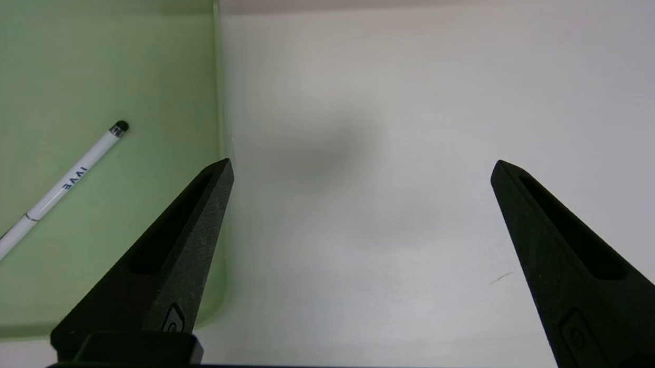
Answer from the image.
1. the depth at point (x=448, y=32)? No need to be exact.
About 0.26 metres.
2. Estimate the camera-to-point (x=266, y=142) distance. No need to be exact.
About 0.25 metres.
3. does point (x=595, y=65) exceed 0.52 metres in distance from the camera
No.
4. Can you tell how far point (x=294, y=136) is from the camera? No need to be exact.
About 0.25 metres.
